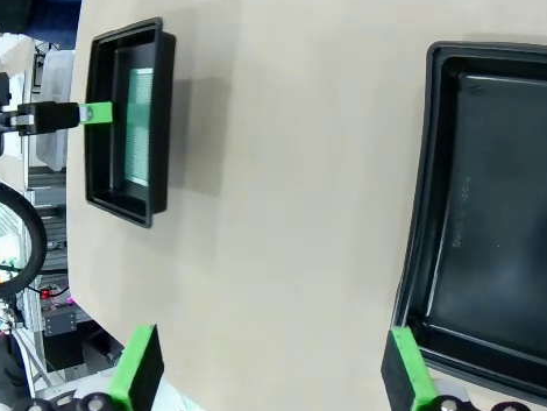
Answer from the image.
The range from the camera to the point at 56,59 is 163.8 centimetres.
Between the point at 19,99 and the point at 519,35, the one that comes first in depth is the point at 519,35.
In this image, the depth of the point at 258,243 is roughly 36.1 centimetres.
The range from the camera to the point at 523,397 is 18.5 centimetres.
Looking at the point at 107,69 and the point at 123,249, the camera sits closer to the point at 107,69.
